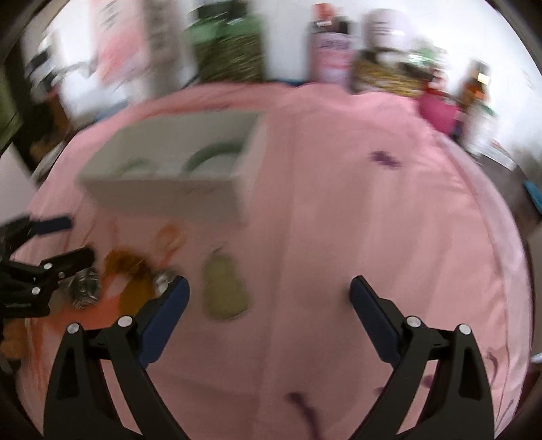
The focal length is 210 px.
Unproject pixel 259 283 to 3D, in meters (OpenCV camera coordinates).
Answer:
(-0.006, 0.038, 0.125)

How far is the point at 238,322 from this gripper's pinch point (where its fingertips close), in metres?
0.03

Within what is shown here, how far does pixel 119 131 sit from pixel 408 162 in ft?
1.12

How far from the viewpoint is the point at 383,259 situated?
0.13 meters

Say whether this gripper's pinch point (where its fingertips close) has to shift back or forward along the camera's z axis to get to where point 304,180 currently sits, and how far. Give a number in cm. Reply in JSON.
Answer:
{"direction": "forward", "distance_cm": 4.4}

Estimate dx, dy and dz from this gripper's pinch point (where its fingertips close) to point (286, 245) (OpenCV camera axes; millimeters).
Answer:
(10, -21, 10)

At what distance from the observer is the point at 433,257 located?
0.12m

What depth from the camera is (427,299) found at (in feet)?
0.35

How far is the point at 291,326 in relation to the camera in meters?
0.11

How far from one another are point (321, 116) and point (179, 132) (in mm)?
178

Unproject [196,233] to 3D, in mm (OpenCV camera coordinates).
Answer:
(-54, 9, 149)

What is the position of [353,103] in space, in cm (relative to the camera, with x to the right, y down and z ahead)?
(11.5, -16.1, 23.2)

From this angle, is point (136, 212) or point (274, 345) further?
point (136, 212)

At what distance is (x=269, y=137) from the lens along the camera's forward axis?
0.22m

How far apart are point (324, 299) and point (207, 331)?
0.237 feet

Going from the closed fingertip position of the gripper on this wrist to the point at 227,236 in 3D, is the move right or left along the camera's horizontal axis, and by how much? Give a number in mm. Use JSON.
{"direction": "left", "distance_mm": 30}

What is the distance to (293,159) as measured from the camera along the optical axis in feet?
0.63

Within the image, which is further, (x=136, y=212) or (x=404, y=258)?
(x=136, y=212)

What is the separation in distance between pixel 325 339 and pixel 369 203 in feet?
0.36

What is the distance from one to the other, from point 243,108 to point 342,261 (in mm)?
244

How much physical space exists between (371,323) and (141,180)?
166 mm

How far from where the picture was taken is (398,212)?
15.0 cm

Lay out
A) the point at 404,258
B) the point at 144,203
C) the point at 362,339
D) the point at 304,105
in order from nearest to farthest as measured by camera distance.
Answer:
the point at 362,339 → the point at 404,258 → the point at 144,203 → the point at 304,105

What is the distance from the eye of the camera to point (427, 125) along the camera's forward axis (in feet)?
0.67

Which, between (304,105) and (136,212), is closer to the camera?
(136,212)

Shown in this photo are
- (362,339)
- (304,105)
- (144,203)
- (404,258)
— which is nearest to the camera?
(362,339)

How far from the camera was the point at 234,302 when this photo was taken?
0.12 metres
